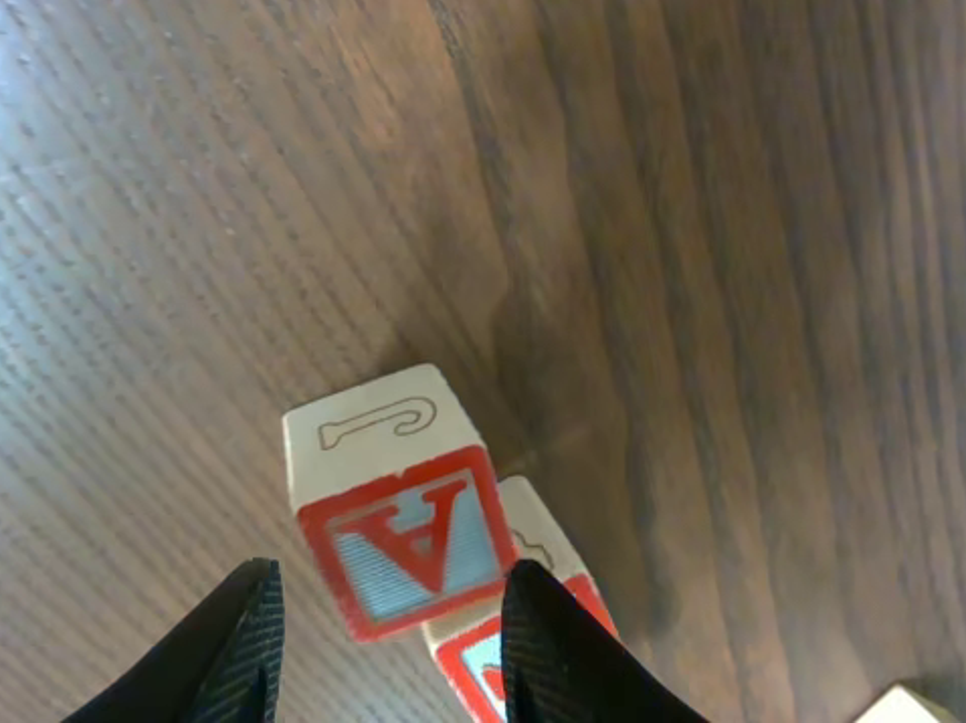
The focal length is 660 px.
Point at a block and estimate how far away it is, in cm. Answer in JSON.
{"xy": [393, 489], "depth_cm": 9.7}
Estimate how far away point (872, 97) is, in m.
0.118
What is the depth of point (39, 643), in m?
0.131
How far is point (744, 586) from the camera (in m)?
0.163
